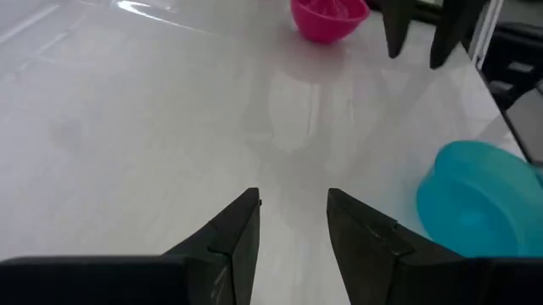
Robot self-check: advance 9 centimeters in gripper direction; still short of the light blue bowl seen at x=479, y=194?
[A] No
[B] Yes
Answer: [B] Yes
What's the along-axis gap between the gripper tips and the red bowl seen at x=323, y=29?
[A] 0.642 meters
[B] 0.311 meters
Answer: [B] 0.311 meters
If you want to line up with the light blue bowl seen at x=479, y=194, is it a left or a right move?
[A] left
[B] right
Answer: [B] right
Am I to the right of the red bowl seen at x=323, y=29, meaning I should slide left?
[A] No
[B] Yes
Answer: [A] No
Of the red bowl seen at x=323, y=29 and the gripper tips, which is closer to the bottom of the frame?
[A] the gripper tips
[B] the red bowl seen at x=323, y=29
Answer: [A] the gripper tips
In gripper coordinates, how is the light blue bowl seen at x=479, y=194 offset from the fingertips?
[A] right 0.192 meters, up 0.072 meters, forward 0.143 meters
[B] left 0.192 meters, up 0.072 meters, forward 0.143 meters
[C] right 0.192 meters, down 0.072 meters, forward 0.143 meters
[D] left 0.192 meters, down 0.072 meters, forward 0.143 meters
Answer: [C] right 0.192 meters, down 0.072 meters, forward 0.143 meters
